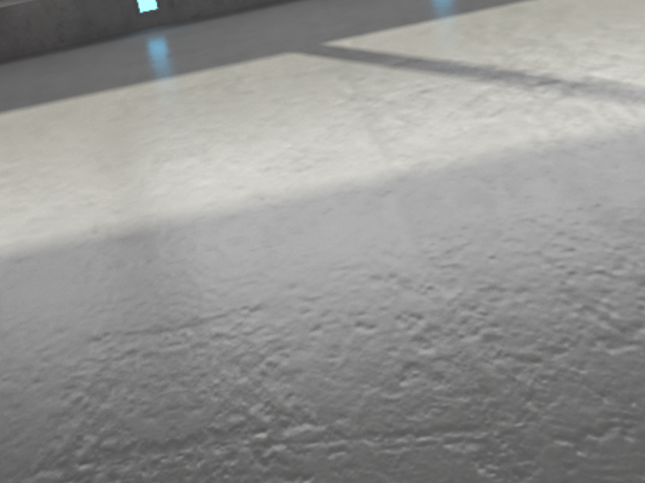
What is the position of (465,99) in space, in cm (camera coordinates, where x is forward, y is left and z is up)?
(526, -58, 59)

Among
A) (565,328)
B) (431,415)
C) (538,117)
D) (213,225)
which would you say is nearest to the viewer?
(431,415)

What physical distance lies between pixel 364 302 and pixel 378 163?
1061 millimetres

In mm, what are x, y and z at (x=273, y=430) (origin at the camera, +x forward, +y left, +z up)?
(3348, 131, -496)

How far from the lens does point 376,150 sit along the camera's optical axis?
494 cm

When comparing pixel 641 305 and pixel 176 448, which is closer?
pixel 176 448

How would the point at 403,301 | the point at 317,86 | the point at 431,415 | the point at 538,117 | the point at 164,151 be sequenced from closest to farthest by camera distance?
the point at 431,415 < the point at 403,301 < the point at 538,117 < the point at 164,151 < the point at 317,86

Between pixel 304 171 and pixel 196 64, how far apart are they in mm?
1727

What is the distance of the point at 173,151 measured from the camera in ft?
17.5

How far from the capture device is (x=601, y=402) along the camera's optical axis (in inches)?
128

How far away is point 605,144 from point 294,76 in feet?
5.83

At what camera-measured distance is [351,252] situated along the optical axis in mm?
4190

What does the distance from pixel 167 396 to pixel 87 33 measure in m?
4.06

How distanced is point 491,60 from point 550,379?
100 inches

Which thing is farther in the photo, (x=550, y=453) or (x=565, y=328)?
(x=565, y=328)

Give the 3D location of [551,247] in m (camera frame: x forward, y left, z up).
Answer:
(4.00, -0.69, -0.01)

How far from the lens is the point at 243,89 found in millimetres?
5894

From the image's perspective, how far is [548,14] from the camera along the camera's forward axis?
6.05 meters

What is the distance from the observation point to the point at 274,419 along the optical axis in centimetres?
339

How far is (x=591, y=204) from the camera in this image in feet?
13.8

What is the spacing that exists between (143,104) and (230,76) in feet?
1.50

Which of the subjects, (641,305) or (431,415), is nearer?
(431,415)

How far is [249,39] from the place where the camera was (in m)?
6.61
